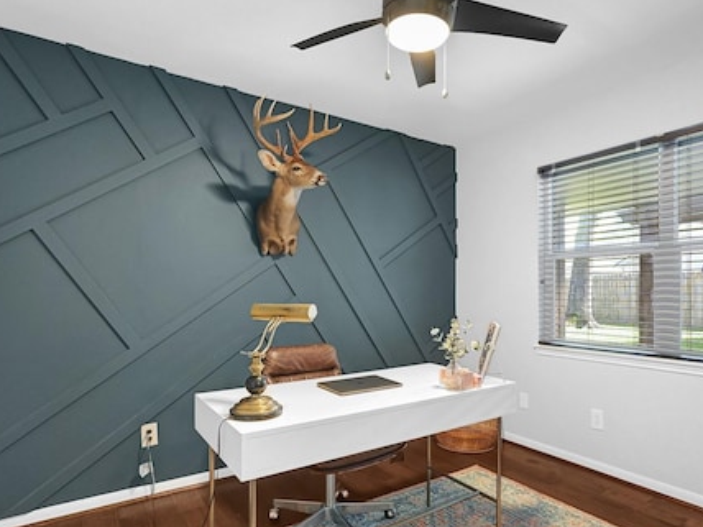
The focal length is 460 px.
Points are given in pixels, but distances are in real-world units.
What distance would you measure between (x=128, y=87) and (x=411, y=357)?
284cm

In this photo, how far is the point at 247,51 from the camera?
2696mm

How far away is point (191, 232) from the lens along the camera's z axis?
297 centimetres

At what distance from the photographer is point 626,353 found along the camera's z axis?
2959 millimetres

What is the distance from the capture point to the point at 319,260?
3.46m

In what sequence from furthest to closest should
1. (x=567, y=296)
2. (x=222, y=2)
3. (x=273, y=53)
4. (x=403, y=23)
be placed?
1. (x=567, y=296)
2. (x=273, y=53)
3. (x=222, y=2)
4. (x=403, y=23)

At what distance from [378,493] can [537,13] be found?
274cm

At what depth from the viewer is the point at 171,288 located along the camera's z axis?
287cm

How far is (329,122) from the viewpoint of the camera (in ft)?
12.0

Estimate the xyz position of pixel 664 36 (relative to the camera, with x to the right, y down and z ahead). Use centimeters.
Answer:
(165, -119, 242)

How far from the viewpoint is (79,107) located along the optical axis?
105 inches

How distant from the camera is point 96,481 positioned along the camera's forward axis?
2.58 m

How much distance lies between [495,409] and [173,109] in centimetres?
256

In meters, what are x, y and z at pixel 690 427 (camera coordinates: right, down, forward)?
(2.00, 0.97, 2.55)

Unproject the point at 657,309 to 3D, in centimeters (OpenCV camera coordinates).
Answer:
(197, 30, 285)

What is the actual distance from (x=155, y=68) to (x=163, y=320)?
1.53m

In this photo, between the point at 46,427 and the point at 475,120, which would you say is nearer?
the point at 46,427

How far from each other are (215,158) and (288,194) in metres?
0.53

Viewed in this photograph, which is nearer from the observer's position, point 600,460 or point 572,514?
point 572,514

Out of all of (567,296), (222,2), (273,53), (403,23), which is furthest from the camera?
(567,296)

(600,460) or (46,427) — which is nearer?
(46,427)

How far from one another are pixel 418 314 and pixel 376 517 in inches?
75.1

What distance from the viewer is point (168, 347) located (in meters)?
2.83
